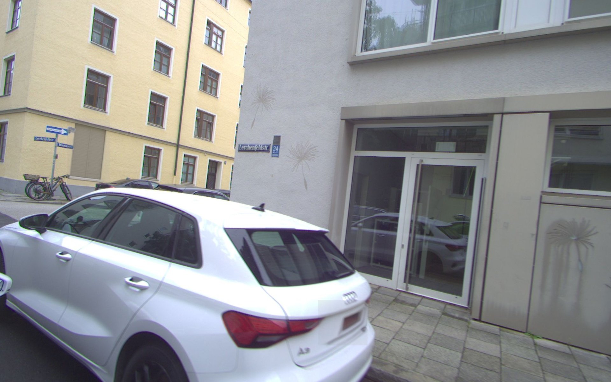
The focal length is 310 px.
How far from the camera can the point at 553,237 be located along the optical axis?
4.01m

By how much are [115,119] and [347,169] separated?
56.8 ft

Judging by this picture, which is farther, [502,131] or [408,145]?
[408,145]

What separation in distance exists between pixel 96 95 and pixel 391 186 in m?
17.2

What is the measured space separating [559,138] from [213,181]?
23.2 metres

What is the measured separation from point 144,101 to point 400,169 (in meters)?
17.1

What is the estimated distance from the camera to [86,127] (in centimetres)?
1685

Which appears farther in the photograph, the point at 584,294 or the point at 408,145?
the point at 408,145

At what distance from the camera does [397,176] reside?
8674mm

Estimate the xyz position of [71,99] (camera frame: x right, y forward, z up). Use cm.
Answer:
(-1211, 1616, 498)

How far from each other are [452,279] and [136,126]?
19284 millimetres

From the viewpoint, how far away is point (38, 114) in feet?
48.6

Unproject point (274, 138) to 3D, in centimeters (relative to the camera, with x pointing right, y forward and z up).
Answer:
(-69, 668, 124)

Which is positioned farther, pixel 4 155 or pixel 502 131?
pixel 4 155

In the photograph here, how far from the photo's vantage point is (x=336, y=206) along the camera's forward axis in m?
5.75

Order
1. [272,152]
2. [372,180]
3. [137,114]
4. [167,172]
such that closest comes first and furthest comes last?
[272,152]
[372,180]
[137,114]
[167,172]

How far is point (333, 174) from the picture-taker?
5.88 metres

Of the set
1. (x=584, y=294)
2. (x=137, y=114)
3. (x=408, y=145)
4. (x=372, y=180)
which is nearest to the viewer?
(x=584, y=294)

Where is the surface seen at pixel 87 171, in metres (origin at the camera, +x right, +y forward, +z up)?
(-12.05, 17.20, 1.49)

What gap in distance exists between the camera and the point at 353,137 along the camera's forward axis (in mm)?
5970

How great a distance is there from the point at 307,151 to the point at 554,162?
3.93 m

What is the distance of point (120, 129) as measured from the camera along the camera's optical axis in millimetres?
18292

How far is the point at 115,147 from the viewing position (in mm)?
18173
